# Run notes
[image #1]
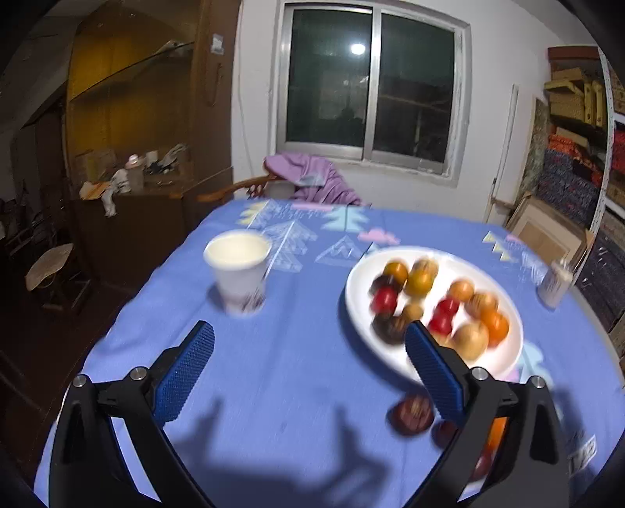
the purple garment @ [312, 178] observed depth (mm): 1048
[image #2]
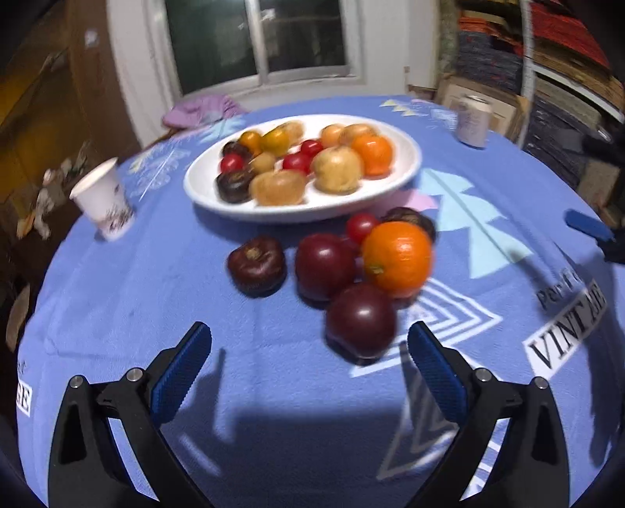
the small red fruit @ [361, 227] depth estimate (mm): 160
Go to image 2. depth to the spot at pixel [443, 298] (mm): 141
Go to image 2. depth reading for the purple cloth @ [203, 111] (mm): 855
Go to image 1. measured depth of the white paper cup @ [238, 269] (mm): 231
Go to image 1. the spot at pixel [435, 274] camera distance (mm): 326
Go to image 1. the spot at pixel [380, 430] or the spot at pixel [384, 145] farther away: spot at pixel [384, 145]
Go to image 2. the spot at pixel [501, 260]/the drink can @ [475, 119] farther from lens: drink can @ [475, 119]
